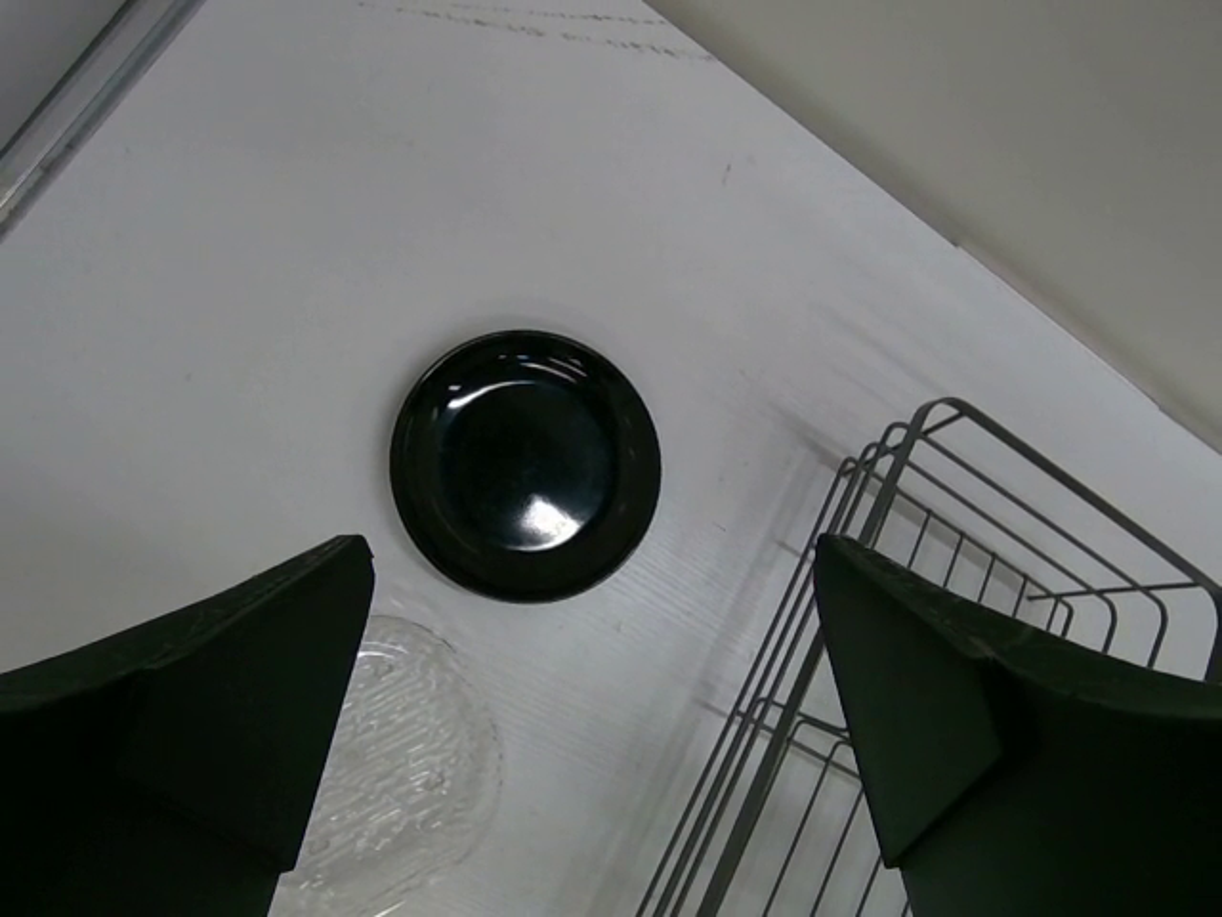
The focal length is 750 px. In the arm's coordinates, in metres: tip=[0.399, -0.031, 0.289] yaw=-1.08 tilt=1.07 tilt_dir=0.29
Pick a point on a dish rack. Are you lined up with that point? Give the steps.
Dish rack: pixel (774, 835)
Spot straight below the gripper: (443, 568)
Gap right in the image ~ 0.201 m
Gap up in the image ~ -0.163 m
Image right, in the arm's axes = (cos(yaw), sin(yaw)) = (cos(-1.08), sin(-1.08)) = (0.471, -0.882)
Image up, in the arm's axes = (-sin(yaw), cos(yaw)) = (0.882, 0.471)
Move = gap right * image right + gap up * image up = 0.201 * (0.471, -0.882) + (-0.163) * (0.882, 0.471) = (-0.049, -0.254) m
Goal = tip + move = (0.399, -0.031) + (-0.049, -0.254) = (0.350, -0.285) m
Length of the move = sqrt((-0.049)**2 + (-0.254)**2) = 0.259 m
Lined up (within 0.02 m)? 0.259 >= 0.02, so no
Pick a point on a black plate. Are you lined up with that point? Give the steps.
Black plate: pixel (524, 449)
Spot straight below the gripper: (443, 568)
Gap right in the image ~ 0.043 m
Gap up in the image ~ 0.065 m
Image right, in the arm's axes = (cos(yaw), sin(yaw)) = (cos(-1.08), sin(-1.08)) = (0.471, -0.882)
Image up, in the arm's axes = (-sin(yaw), cos(yaw)) = (0.882, 0.471)
Move = gap right * image right + gap up * image up = 0.043 * (0.471, -0.882) + 0.065 * (0.882, 0.471) = (0.078, -0.007) m
Goal = tip + move = (0.399, -0.031) + (0.078, -0.007) = (0.477, -0.038) m
Length of the move = sqrt(0.078**2 + (-0.007)**2) = 0.078 m
Lined up (within 0.02 m)? 0.078 >= 0.02, so no
